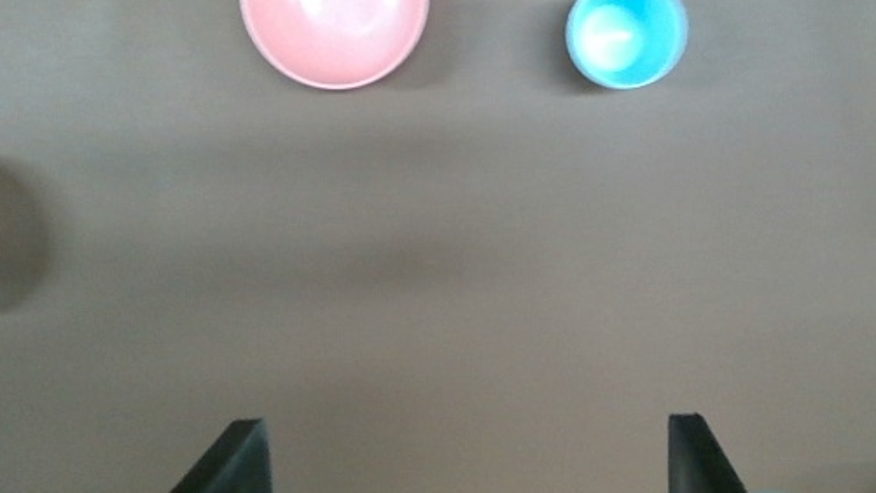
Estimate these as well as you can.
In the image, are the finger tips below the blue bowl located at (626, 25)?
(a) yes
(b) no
a
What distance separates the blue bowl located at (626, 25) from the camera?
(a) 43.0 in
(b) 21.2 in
b
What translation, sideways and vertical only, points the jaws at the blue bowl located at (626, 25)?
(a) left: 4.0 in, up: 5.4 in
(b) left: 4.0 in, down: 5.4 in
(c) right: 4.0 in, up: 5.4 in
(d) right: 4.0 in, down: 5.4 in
c
